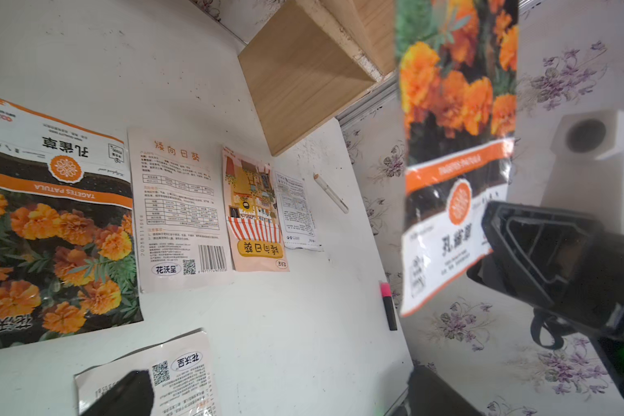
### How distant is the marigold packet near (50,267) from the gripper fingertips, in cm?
20.9

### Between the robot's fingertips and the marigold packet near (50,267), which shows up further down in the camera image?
the robot's fingertips

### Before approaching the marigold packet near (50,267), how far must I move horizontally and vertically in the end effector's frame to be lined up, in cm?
17.4 to the left, 3.2 down

